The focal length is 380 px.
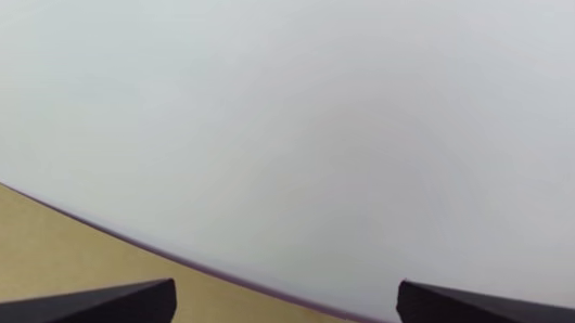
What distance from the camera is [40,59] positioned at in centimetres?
32.6

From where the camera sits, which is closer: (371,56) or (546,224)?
(371,56)

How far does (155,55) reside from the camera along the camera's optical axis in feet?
1.105

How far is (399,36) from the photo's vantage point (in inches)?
12.83

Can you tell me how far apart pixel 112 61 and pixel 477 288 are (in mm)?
739

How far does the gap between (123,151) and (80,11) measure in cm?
17.8

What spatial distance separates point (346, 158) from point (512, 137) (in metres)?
0.213

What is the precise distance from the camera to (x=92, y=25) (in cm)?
30.9

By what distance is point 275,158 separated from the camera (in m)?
0.429

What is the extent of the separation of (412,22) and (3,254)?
557 mm

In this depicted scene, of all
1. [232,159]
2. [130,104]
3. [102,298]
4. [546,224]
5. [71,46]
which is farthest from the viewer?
[546,224]

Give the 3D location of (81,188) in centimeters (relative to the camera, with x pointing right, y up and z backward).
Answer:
(-27.9, -3.1, -45.6)

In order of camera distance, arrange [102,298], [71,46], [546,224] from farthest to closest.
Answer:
1. [546,224]
2. [71,46]
3. [102,298]

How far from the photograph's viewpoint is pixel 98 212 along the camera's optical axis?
489 millimetres

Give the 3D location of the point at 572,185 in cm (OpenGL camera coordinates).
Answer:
(44.7, -2.8, -46.4)

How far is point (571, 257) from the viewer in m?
0.608

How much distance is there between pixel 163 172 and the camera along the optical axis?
0.441 m

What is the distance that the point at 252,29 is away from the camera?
1.063 feet

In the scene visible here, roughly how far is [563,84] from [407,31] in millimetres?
213

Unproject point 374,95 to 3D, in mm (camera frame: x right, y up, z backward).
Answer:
(88, 68, -372)

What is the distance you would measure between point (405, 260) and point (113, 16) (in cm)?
53.6

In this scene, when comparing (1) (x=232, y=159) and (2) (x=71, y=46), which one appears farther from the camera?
(1) (x=232, y=159)
